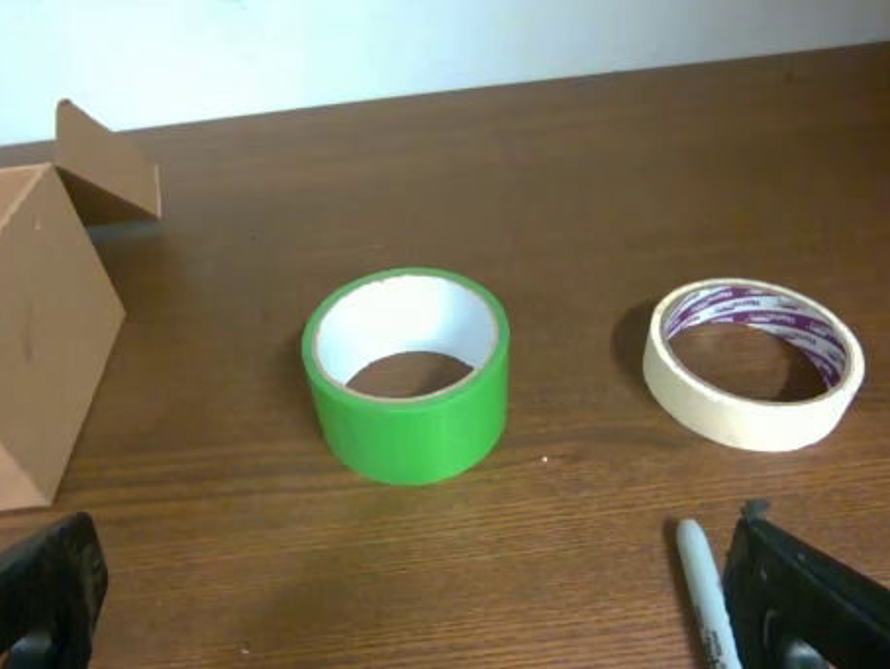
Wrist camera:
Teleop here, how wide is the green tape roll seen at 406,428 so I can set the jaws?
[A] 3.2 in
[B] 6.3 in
[A] 3.2 in

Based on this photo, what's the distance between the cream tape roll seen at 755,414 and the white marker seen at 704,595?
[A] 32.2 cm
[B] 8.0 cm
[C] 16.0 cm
[B] 8.0 cm

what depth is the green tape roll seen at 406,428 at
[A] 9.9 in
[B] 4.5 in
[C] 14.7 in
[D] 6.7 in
[A] 9.9 in

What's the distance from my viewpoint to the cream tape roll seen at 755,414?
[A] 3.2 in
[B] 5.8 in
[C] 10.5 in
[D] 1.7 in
[C] 10.5 in

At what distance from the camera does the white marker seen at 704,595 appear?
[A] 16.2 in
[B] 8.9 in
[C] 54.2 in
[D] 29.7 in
[B] 8.9 in

